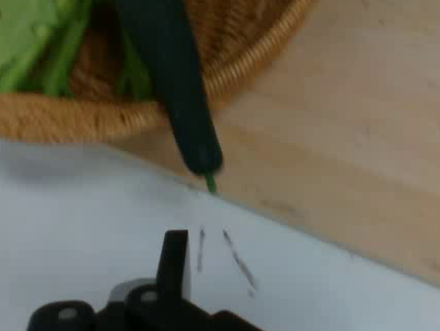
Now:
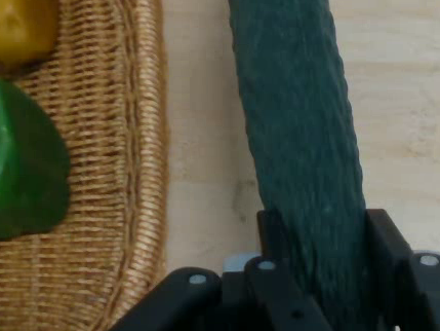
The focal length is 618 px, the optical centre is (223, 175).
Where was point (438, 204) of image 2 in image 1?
out of view
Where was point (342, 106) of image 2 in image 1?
out of view
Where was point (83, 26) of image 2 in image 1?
out of view
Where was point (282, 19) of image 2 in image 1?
out of view
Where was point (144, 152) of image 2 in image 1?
out of view
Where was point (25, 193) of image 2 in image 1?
out of view
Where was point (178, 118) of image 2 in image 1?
out of view
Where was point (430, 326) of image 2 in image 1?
on the gripper
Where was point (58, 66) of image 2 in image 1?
out of view
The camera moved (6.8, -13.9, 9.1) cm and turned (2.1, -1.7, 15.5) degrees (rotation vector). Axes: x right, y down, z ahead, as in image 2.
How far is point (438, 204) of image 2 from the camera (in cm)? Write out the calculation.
Match in image 1: out of view, so can't triangulate
Estimated depth ≈ 29.0 cm
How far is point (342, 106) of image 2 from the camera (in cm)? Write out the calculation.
Match in image 1: out of view, so can't triangulate
Estimated depth ≈ 19.7 cm
